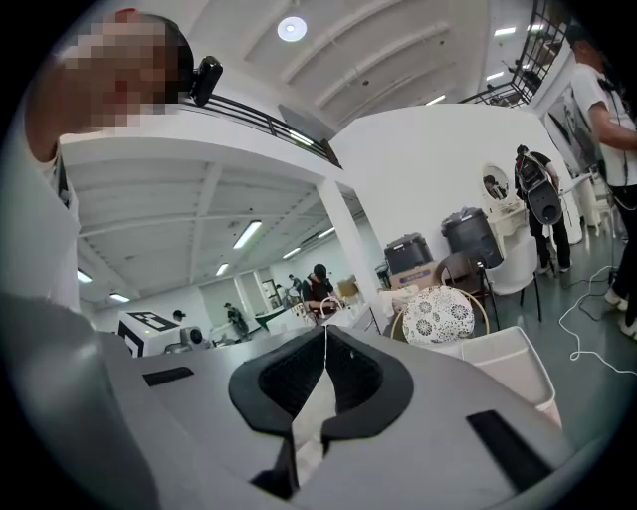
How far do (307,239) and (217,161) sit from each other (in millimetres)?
4003

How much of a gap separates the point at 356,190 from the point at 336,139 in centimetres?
128.7

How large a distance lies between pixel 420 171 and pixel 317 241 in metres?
3.723

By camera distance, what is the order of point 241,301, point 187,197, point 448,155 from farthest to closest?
point 241,301 > point 448,155 > point 187,197

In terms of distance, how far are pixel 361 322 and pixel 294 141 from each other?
293.6 cm

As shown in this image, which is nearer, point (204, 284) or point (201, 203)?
point (201, 203)

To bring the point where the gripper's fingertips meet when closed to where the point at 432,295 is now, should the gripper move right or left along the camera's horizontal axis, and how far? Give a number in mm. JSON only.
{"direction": "right", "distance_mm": 648}

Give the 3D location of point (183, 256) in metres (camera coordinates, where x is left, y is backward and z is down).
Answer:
(3.144, -2.662, 0.061)

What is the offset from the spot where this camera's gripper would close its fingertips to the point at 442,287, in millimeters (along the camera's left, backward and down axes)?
(-690, -619, 141)

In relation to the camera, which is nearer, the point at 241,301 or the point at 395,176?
the point at 395,176

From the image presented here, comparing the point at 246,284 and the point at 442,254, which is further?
the point at 246,284

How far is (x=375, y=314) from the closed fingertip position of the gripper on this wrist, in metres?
1.974

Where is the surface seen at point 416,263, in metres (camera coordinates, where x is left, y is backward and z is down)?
(-1.160, -1.708, 0.121)

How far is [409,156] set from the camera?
2.069 m

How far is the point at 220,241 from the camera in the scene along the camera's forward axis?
9.664 feet

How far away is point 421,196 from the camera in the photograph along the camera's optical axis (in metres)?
2.100

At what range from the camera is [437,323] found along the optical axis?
664 mm

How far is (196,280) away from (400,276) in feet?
18.254

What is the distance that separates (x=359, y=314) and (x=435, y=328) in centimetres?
95.8

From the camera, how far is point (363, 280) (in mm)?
1961

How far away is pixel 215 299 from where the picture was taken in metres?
4.246

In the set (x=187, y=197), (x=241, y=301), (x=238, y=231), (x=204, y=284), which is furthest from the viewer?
(x=241, y=301)

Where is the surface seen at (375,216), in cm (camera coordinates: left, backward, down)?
(-95.3, -263.3, -68.0)

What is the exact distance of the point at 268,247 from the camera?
4.636m

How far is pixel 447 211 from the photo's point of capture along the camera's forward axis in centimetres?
189.7

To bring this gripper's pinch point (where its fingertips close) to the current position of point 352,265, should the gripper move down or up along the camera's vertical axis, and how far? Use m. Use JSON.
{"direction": "down", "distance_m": 0.108}

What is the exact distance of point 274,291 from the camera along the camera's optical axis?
16.772 feet
